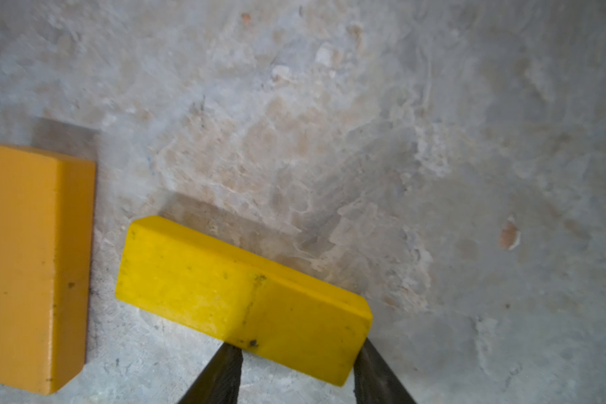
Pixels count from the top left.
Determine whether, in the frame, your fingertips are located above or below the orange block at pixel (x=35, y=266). In the frame, the fingertips are below the orange block at pixel (x=35, y=266).
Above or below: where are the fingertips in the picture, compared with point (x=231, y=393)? In the picture, the fingertips are above point (x=231, y=393).
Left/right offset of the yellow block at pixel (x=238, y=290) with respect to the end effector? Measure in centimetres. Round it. 2 centimetres to the left or so.
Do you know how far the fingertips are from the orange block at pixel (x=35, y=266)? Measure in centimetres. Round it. I'd put it at 10 centimetres.
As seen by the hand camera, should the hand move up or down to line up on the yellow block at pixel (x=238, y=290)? Nudge it up.
